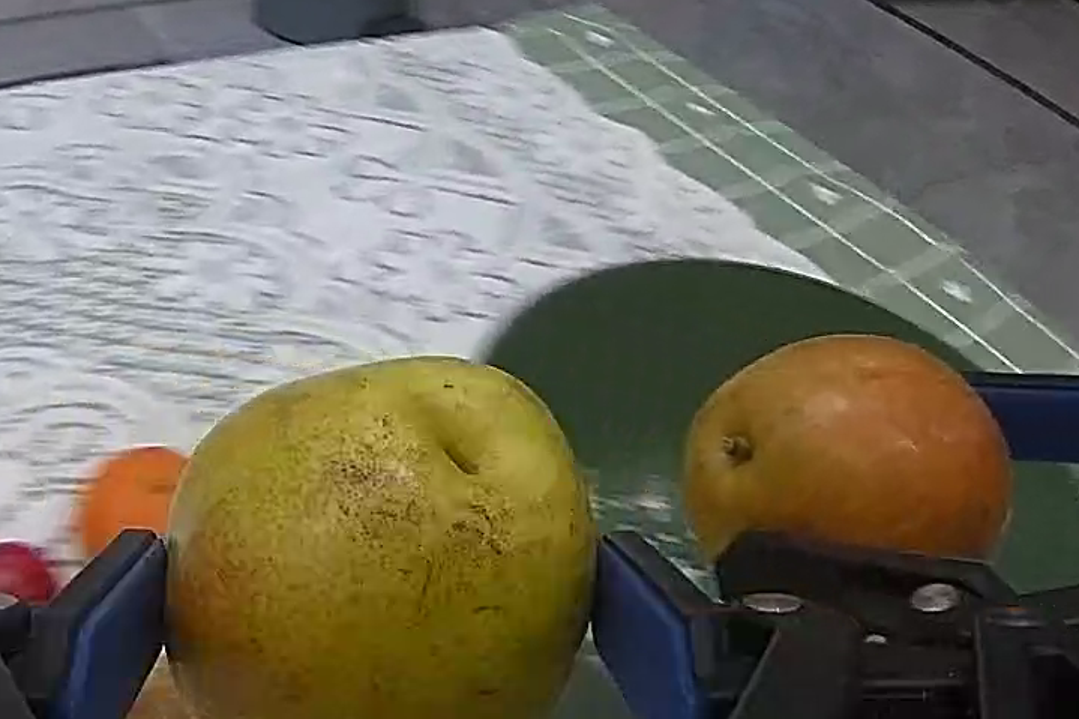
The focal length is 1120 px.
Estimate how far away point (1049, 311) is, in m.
1.340
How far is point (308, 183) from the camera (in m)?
0.529
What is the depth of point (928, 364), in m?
0.193
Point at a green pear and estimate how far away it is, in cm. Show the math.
Position in the image: (378, 541)
Opposite edges: (168, 581), (592, 581)
Size in pixels = 592 - 168 = 424 px
Actual size ~ 5.2 cm
Depth = focal length * actual size / size in pixels = 1120 * 5.2 / 424 = 13.7 cm
